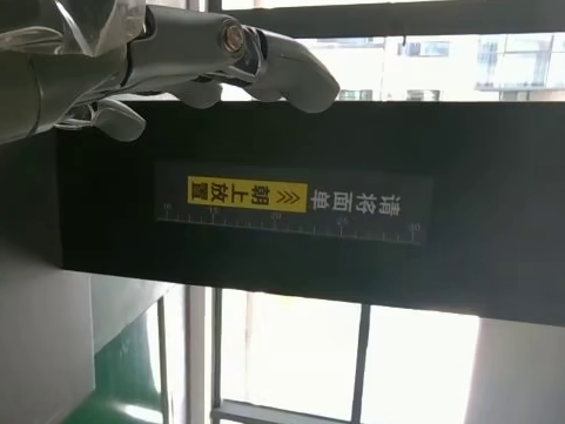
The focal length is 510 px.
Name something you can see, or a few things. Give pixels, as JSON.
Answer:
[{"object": "black scanner column", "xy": [411, 215]}]

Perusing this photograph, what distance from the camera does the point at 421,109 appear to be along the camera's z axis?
300 millimetres

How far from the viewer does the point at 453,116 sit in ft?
0.98

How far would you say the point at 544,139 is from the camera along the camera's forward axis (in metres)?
0.30

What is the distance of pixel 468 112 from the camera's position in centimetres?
29.8
